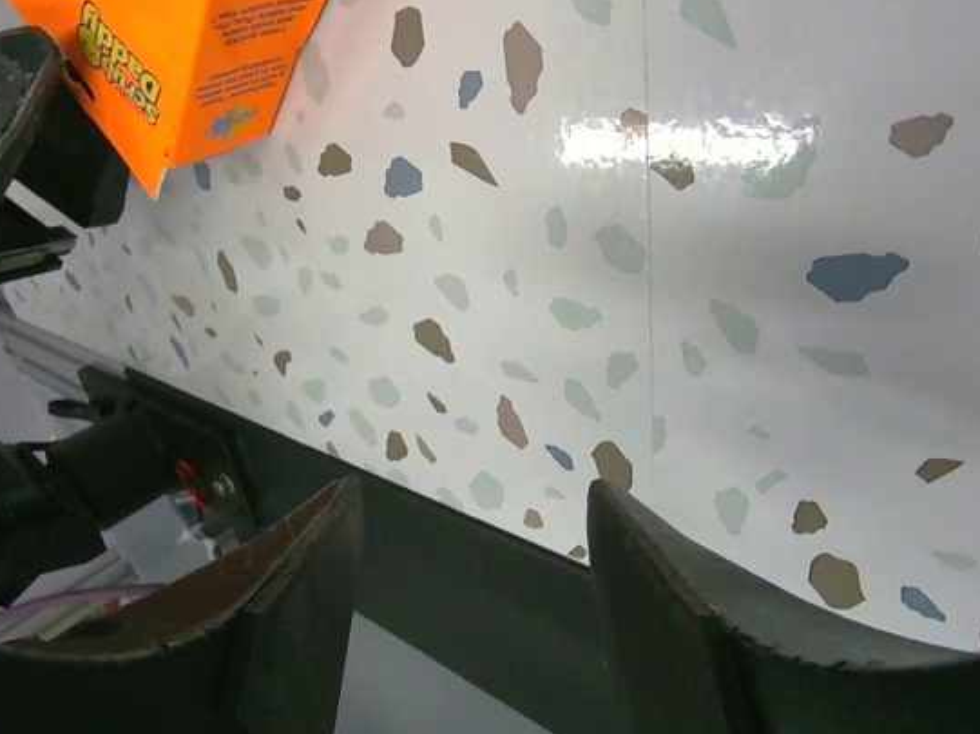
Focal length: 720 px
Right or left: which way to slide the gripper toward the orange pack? left
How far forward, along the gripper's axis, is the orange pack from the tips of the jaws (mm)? 119
